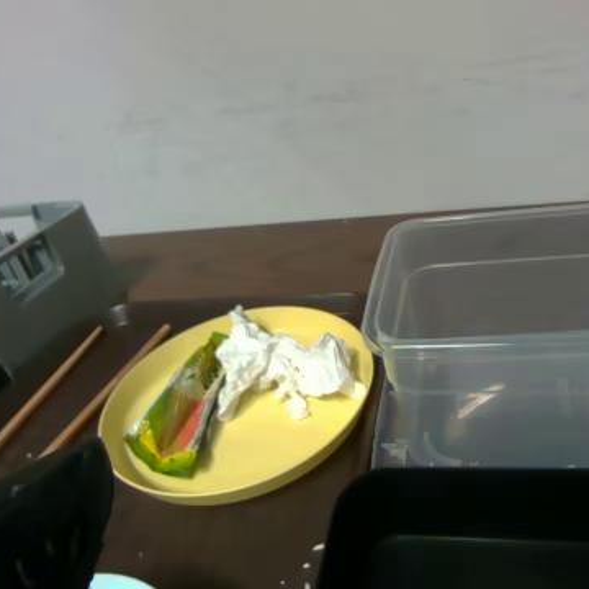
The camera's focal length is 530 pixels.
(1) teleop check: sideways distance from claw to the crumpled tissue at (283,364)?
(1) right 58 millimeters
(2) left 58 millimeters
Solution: (2)
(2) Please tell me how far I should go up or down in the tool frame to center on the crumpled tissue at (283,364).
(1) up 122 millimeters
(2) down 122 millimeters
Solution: (2)
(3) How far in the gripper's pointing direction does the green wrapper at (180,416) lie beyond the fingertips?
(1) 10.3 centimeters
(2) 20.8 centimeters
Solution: (2)
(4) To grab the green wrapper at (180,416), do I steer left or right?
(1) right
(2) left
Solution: (2)
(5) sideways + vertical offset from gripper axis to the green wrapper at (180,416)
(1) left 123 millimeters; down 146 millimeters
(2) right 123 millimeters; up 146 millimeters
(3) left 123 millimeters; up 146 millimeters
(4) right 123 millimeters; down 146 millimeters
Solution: (1)
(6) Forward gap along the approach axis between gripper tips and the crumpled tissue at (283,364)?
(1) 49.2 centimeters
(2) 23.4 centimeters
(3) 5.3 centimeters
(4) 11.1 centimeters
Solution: (2)
